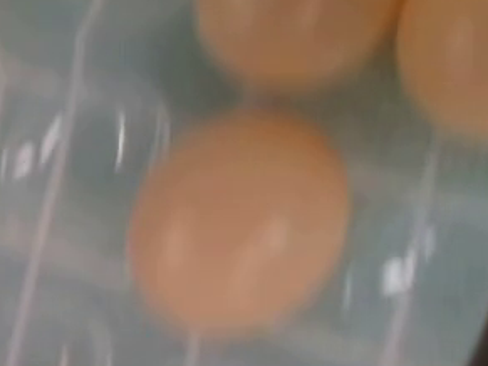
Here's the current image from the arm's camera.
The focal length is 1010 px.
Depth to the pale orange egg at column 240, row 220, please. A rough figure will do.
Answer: 210 mm
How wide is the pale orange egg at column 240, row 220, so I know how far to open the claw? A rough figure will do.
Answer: 48 mm
